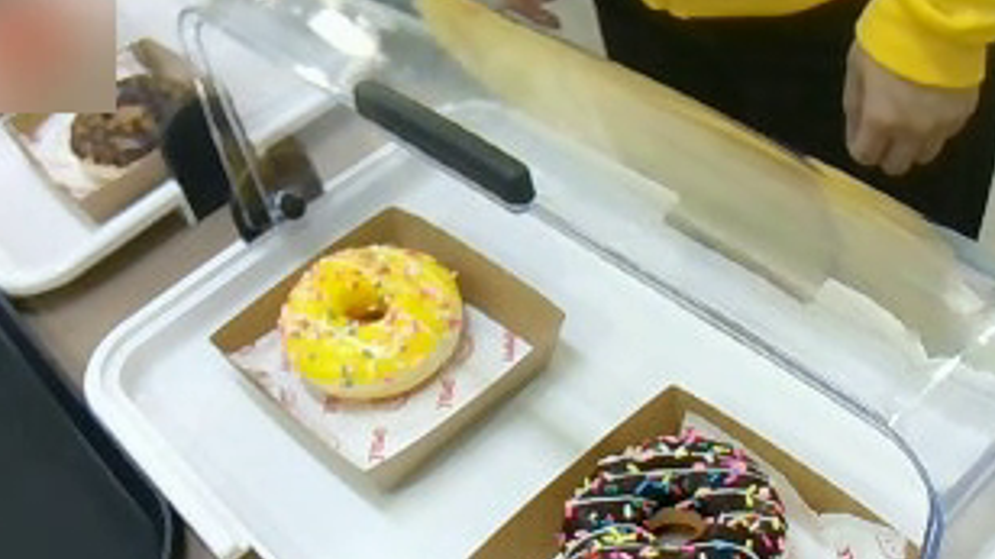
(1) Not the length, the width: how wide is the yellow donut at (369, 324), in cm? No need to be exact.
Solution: I'd say 9cm.
